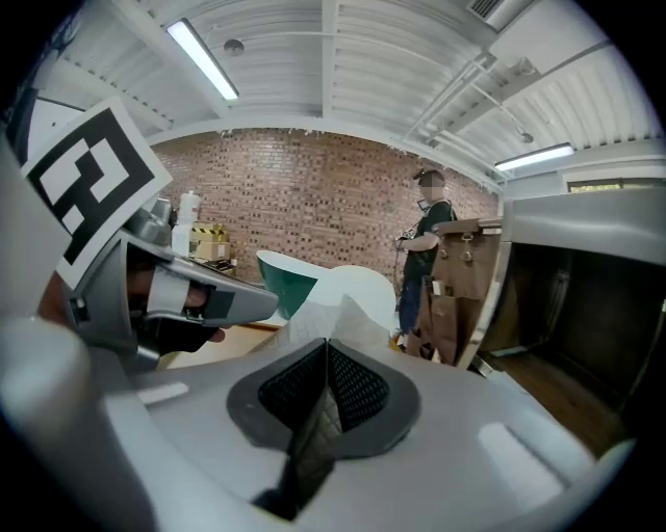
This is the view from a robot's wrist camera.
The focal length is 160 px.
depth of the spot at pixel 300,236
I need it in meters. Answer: Approximately 2.11 m.
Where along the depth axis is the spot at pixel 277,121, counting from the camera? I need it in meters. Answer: Approximately 1.79 m.
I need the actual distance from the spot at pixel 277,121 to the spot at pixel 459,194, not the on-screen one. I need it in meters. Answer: Approximately 3.12 m.
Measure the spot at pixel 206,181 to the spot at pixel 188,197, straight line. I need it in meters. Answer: Approximately 0.43 m.
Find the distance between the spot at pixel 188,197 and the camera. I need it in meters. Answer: Approximately 1.66 m.
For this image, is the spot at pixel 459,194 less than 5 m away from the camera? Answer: Yes.
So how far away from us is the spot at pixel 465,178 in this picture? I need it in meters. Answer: Approximately 2.01 m.
